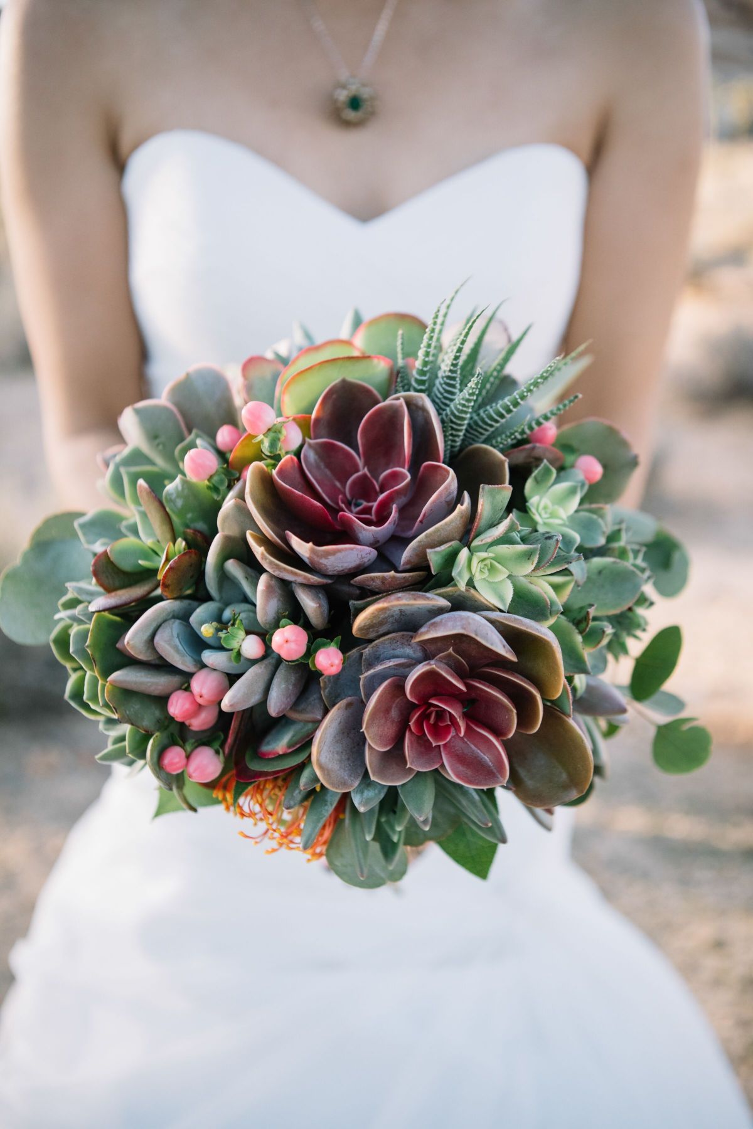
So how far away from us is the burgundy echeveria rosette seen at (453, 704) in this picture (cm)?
47.8 centimetres
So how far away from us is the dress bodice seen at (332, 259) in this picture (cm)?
83.7 centimetres
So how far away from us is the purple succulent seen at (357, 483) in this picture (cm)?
52.0 centimetres
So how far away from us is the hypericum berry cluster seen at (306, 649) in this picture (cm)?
50.7 centimetres
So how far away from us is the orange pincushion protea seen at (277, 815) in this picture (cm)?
54.6 centimetres
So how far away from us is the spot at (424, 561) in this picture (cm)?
49.5 centimetres
